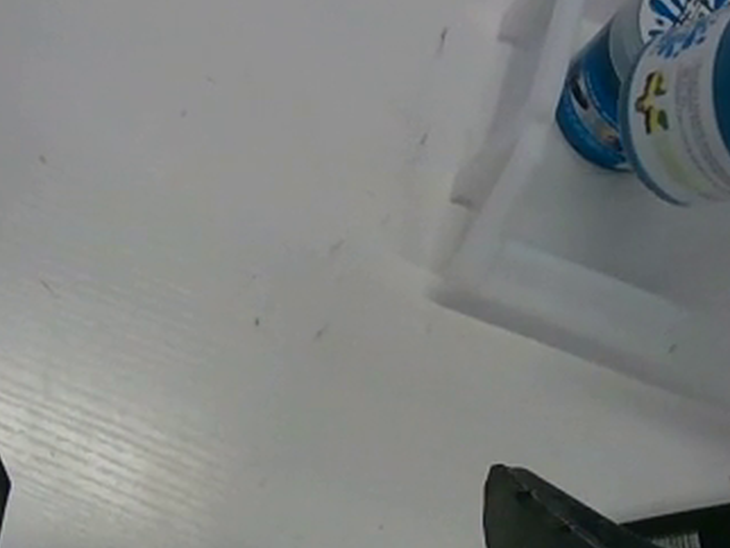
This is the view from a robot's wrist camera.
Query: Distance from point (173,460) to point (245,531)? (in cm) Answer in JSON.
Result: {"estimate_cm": 4.2}
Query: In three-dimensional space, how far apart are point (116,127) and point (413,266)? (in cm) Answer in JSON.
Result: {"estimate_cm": 14.4}
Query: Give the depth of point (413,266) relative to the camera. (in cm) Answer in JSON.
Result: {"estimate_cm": 40.9}
